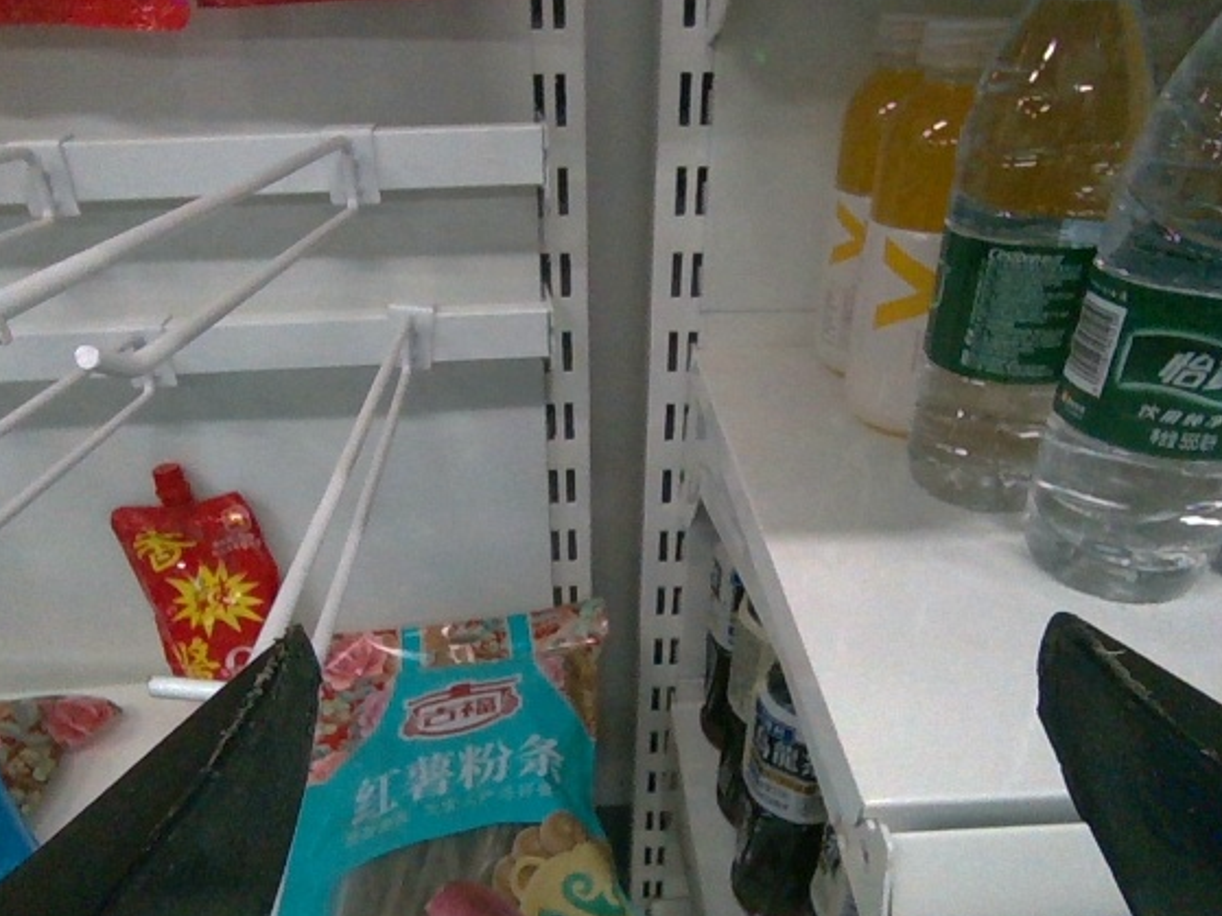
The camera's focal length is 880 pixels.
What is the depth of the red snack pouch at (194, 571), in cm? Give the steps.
Actual size: about 8.2 cm
Opposite edges: (146, 592), (265, 542)
Size in the image = sqrt((265 - 146)^2 + (592 - 542)^2) = 129 px
Distance = focal length * actual size / size in the image = 880 * 8.2 / 129 = 55.9 cm
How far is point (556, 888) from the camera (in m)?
0.43
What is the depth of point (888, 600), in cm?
32.3
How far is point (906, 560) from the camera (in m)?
0.34
